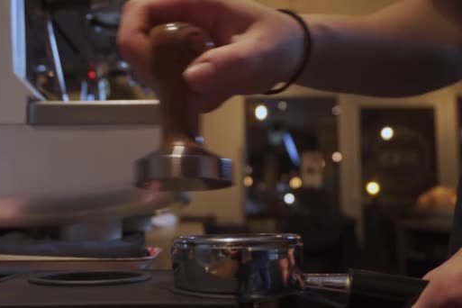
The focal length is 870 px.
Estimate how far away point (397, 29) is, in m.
0.619
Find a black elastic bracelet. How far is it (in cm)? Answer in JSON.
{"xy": [303, 55], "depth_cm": 55.8}
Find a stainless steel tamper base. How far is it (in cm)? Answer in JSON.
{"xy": [183, 169], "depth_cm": 48.5}
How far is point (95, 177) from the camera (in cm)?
78.0
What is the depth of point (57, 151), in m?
0.776
